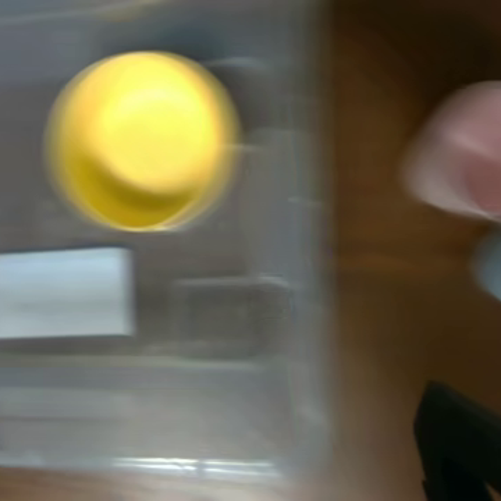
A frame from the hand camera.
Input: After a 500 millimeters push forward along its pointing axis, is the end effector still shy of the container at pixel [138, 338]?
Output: nope
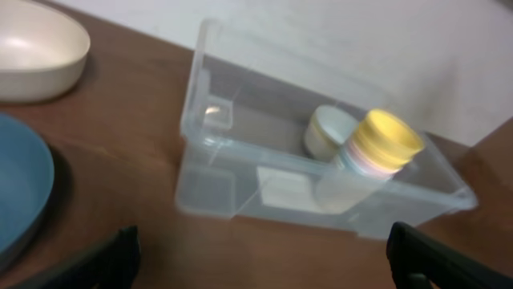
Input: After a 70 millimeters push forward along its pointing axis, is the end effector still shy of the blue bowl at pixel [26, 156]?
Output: yep
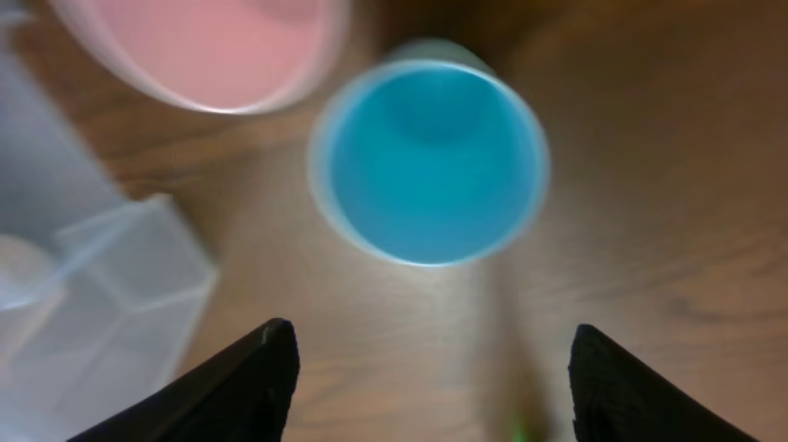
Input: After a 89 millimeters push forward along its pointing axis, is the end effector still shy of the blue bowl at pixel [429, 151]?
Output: yep
